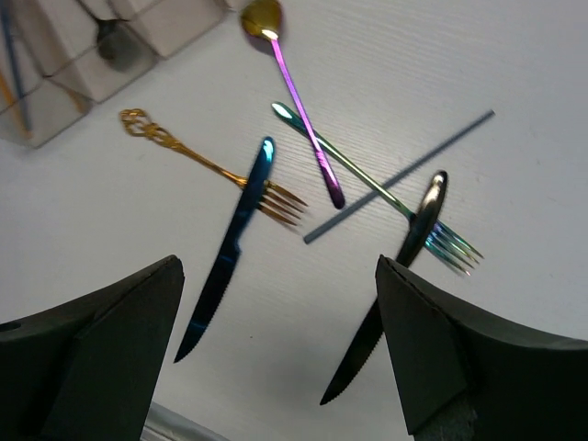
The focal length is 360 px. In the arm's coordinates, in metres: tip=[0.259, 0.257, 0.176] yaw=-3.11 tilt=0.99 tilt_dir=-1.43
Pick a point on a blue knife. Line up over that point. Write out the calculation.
Blue knife: pixel (231, 258)
Where the gripper would land: (316, 264)
Gap right in the image ≈ -0.075 m
Gap up in the image ≈ 0.003 m
Image right, in the arm's axes = (cos(yaw), sin(yaw)) = (cos(-3.11), sin(-3.11)) = (-1.000, -0.032)
Image up, in the arm's axes = (-sin(yaw), cos(yaw)) = (0.032, -1.000)
Move = gap right × image right + gap up × image up = -0.075 × (-1.000, -0.032) + 0.003 × (0.032, -1.000) = (0.075, -0.001) m
Goal = tip + move = (0.259, 0.257) + (0.075, -0.001) = (0.334, 0.256) m
Length of the move = √(0.075² + (-0.001)²) = 0.075 m
Lined up before moving (within 0.02 m)? 0.075 ≥ 0.02, so no
